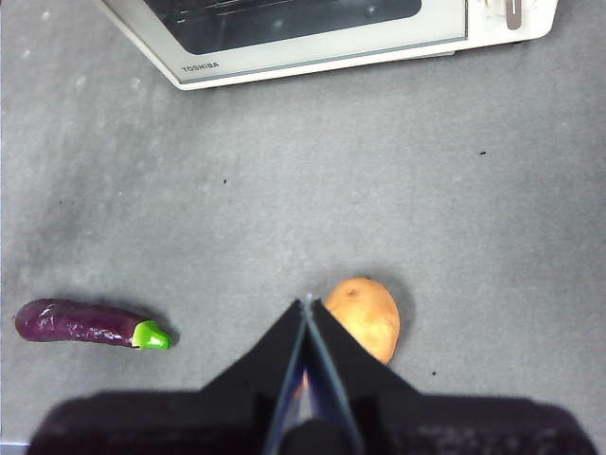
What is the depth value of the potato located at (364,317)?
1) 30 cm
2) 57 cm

1)

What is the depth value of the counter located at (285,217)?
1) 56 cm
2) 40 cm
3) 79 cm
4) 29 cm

2)

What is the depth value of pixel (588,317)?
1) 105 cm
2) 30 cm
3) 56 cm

2)

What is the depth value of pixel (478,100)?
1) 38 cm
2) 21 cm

1)

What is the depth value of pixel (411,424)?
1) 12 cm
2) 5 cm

2)

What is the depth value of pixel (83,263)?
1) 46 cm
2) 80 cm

1)

